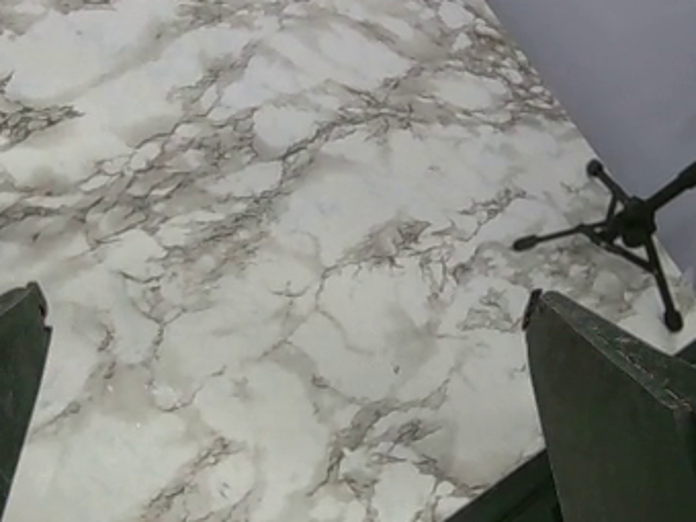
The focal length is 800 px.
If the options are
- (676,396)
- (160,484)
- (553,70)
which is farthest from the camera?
(553,70)

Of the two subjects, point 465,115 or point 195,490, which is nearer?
point 195,490

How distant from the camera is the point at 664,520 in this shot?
94mm

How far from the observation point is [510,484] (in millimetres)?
617

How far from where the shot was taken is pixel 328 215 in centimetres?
65.7

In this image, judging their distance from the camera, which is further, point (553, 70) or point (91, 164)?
point (553, 70)

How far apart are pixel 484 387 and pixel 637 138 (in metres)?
0.414

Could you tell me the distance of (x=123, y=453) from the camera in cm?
48.1

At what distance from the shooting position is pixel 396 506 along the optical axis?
558 mm

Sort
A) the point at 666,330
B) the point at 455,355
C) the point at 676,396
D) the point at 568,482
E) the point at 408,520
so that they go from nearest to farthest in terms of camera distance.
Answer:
1. the point at 676,396
2. the point at 568,482
3. the point at 408,520
4. the point at 455,355
5. the point at 666,330

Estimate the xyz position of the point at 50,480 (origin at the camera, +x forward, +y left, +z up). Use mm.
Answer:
(453, 168, -123)

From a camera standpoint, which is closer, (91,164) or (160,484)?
(160,484)

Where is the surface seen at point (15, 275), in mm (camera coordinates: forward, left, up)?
(499, 210, -9)

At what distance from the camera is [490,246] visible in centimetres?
73.7

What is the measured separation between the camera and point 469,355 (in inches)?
26.01

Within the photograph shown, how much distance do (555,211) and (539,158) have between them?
67 mm

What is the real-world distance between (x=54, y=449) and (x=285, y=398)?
15.8 cm

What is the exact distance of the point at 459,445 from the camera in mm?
611

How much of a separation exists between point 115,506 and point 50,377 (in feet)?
0.280

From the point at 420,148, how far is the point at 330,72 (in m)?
0.111

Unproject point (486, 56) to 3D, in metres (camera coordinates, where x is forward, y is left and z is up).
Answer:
(0.896, -0.155, 0.231)

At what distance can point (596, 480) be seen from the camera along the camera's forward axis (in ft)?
0.380

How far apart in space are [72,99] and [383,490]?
1.183 ft
